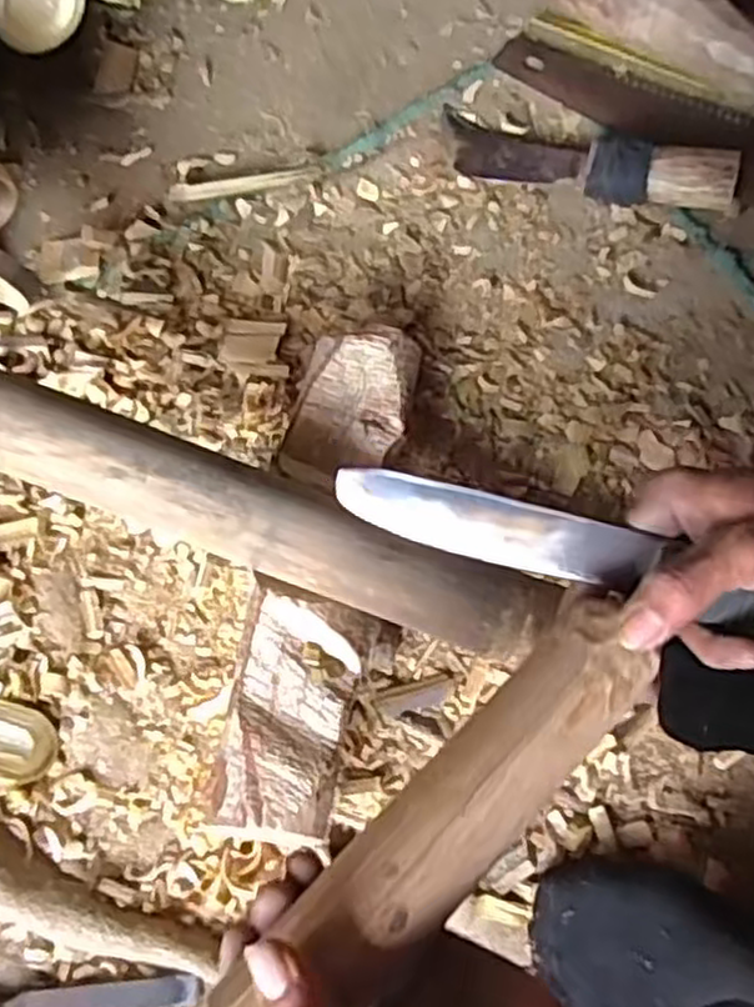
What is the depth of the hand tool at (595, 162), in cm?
68.8
